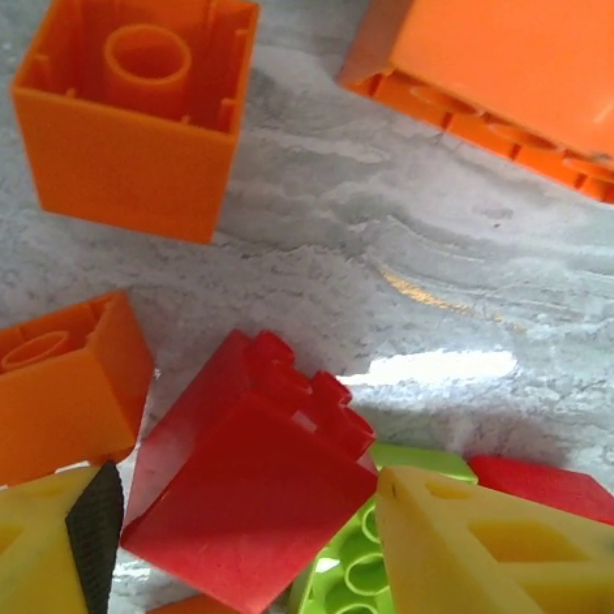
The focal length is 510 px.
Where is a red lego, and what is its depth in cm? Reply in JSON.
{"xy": [256, 467], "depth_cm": 8.9}
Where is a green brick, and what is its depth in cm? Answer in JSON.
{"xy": [346, 578], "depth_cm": 12.2}
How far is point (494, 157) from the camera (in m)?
0.104
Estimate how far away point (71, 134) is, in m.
0.074
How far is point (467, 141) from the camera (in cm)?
10.3
